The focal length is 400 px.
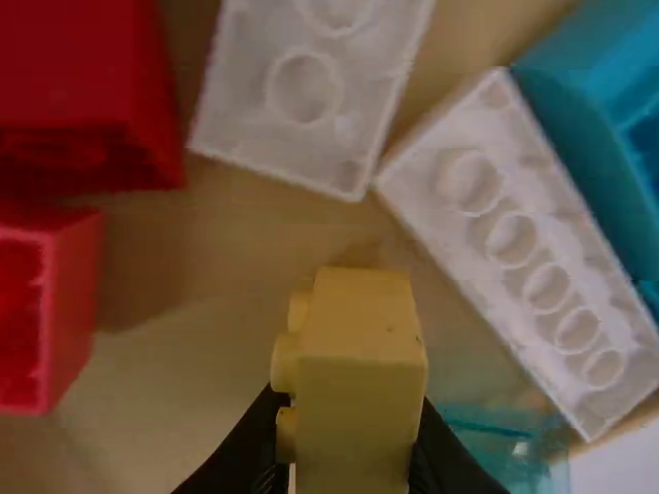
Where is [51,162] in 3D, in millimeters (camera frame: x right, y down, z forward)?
(-45, -14, 62)

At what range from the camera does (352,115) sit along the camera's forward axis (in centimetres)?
7.4

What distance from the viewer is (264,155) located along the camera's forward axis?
2.86 inches

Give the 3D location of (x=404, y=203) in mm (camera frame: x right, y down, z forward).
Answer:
(13, -10, 81)

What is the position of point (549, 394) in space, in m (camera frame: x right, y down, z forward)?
(0.054, 0.037, 0.102)

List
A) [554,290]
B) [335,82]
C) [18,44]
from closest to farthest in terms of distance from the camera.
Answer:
[18,44] → [335,82] → [554,290]

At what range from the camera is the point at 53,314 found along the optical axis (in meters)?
0.066

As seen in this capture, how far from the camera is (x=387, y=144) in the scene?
88 mm

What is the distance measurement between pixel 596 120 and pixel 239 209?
73 millimetres

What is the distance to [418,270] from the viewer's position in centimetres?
9.9

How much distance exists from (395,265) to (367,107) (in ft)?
0.129

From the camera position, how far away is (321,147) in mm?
74

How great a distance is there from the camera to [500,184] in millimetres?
82

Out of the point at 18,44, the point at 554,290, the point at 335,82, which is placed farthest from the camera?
the point at 554,290

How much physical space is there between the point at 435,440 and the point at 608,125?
0.214ft

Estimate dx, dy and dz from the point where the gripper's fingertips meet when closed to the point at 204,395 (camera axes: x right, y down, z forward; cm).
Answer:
(-3.3, 0.1, 0.3)

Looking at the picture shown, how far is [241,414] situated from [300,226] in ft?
0.166

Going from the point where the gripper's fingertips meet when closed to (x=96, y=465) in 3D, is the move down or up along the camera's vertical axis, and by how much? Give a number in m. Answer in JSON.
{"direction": "down", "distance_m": 0.018}

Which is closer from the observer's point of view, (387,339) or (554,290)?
(387,339)

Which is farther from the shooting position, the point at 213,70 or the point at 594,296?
the point at 594,296

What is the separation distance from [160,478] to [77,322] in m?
0.050

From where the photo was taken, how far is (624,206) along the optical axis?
0.279 feet

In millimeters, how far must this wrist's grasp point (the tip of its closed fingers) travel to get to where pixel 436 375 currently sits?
30

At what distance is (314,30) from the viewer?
68 millimetres

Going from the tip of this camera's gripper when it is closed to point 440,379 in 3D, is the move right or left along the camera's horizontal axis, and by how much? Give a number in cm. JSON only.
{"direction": "right", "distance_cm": 2.7}

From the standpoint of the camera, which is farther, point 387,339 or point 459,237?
point 459,237
